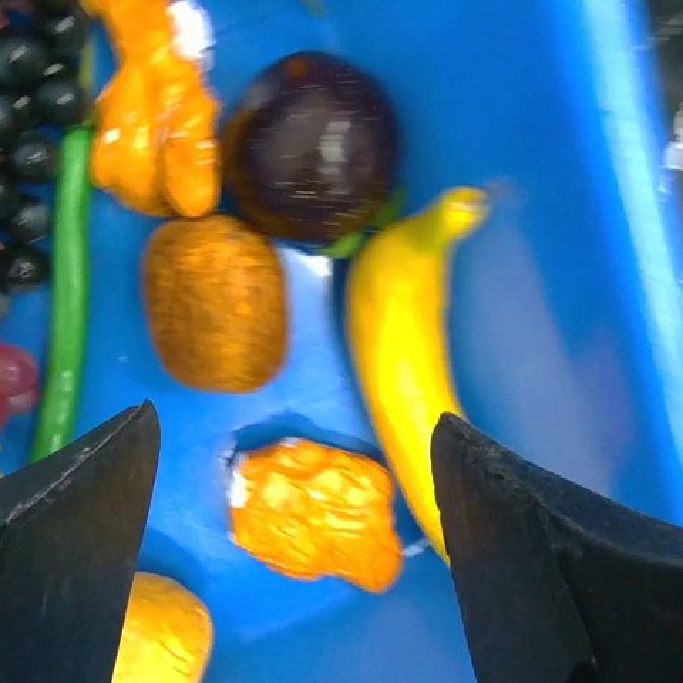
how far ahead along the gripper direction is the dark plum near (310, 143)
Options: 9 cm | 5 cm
9 cm
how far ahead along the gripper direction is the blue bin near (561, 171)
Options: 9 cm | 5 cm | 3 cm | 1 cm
5 cm
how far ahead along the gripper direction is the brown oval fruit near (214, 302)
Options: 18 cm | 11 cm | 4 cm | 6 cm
6 cm
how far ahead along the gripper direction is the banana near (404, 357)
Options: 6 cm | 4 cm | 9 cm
6 cm
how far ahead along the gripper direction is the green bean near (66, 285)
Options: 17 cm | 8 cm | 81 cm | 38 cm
8 cm
